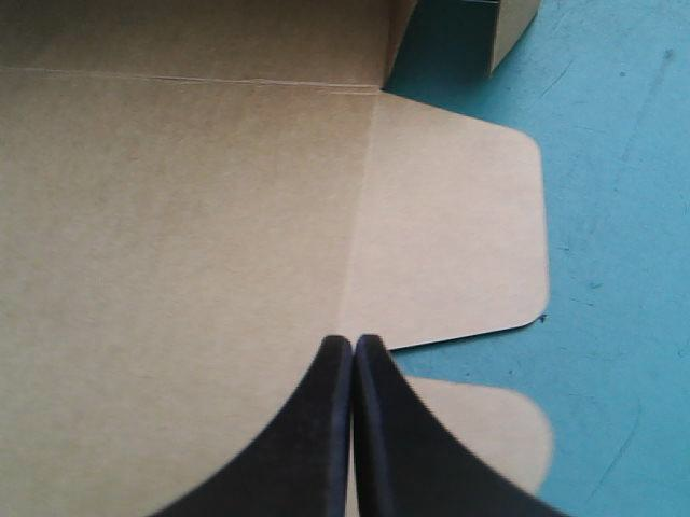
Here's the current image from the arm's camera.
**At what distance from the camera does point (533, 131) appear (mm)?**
321

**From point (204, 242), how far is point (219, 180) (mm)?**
41

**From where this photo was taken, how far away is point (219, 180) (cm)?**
30.3

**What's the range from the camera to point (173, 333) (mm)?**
255

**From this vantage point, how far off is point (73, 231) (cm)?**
28.6

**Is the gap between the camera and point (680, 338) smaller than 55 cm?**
Yes

